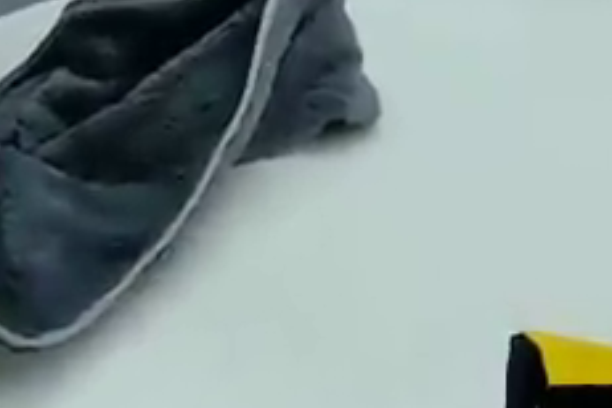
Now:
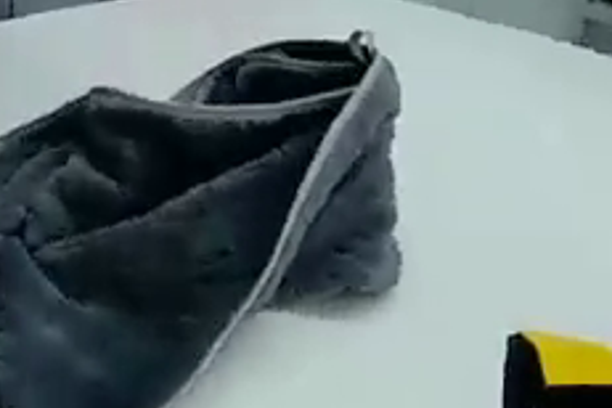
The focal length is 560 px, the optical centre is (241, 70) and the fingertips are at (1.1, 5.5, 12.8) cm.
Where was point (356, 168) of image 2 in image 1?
[311, 12]
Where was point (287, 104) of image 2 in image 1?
out of view
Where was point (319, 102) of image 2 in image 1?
out of view
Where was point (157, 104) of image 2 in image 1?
out of view
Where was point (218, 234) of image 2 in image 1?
[198, 92]
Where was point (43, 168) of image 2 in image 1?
[29, 88]
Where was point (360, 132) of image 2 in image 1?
out of view
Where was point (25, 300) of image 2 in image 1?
[26, 185]
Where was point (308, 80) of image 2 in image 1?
out of view
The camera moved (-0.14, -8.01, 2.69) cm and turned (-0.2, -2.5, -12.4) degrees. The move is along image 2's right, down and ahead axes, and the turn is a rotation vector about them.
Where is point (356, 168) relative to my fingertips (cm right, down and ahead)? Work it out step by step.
Same point in image 1: (311, 12)
Lens distortion: small
With the camera's turn undone = (311, 12) rotated by (0.2, 2.5, 12.4) degrees = (347, 29)
Shift in y = 29 - 168 = -139 px
Pixels from centre = 29 - 70 = -41 px
Depth = (focal length · move down - pixels from centre · move ahead) / shift = (560 · (-8.01) - (-41) · 2.69) / (-139) = (-4485.6 - (-110.29)) / (-139) = -4375.31 / (-139) = 31.5 cm
Right of the camera ≈ 6.6 cm
Down from the camera ≈ 5.6 cm
Offset = (right, down, depth) - fingertips = (6.6, 5.6, 31.5) - (1.1, 5.5, 12.8) = (5.5, 0.1, 18.7) cm
Would closing now pinch that exact spot? no
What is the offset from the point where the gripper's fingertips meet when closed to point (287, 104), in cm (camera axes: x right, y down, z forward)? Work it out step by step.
Same point in image 1: out of view, so can't triangulate
Depth ≈ 32.0 cm
Right of the camera = (x - centre x) · depth / focal length = (287 - 241) · 32.0 / 560 = 2.6 cm
Down from the camera = (y - centre y) · depth / focal length = (104 - 70) · 32.0 / 560 = 1.9 cm
Offset = (right, down, depth) - fingertips = (2.6, 1.9, 32.0) - (1.1, 5.5, 12.8) = (1.5, -3.6, 19.2) cm
Would closing now pinch that exact spot? no
